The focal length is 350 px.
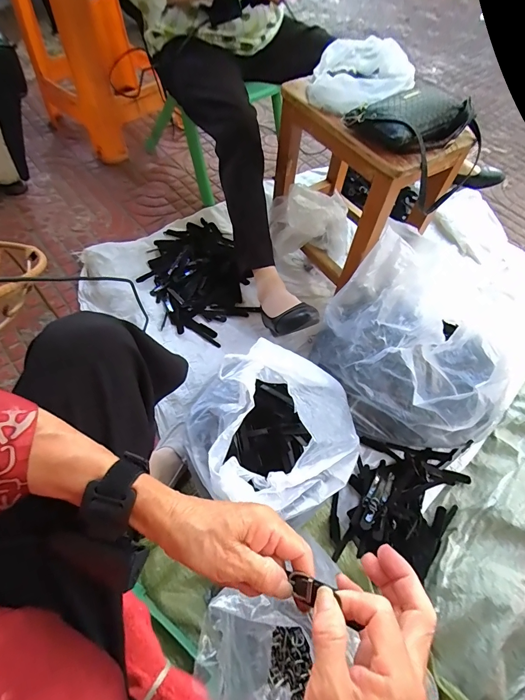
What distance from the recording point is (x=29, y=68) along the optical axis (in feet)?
4.975

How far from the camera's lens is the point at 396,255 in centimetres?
70.4

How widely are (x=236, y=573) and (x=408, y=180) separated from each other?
61.9cm

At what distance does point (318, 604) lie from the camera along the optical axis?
0.229 m

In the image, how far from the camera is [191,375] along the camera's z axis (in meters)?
0.759

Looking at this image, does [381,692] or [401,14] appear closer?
[381,692]

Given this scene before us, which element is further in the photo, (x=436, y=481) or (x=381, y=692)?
(x=436, y=481)

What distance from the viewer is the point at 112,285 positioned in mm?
858

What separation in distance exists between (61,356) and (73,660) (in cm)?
23.8

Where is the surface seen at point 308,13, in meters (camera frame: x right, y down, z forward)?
(0.213, -1.567, 1.629)

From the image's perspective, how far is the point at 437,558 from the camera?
2.026 ft

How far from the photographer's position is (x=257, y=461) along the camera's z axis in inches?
23.04

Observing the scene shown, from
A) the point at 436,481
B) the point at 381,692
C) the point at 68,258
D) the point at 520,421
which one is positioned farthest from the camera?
the point at 68,258

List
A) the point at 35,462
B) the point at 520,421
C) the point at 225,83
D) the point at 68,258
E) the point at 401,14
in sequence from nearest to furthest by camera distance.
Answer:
the point at 35,462 < the point at 520,421 < the point at 225,83 < the point at 68,258 < the point at 401,14

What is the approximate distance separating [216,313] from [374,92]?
527 millimetres

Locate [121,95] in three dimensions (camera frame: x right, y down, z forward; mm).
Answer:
(-429, -773, 1062)

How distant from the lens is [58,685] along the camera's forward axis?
0.243 m

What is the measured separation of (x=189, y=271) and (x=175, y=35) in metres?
0.502

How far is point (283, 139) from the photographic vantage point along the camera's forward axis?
732mm

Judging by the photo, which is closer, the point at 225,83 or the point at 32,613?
the point at 32,613

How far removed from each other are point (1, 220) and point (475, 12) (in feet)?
7.910

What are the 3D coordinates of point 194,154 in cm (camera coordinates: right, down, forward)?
(-18.6, -53.4, 95.7)

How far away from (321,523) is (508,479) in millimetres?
365
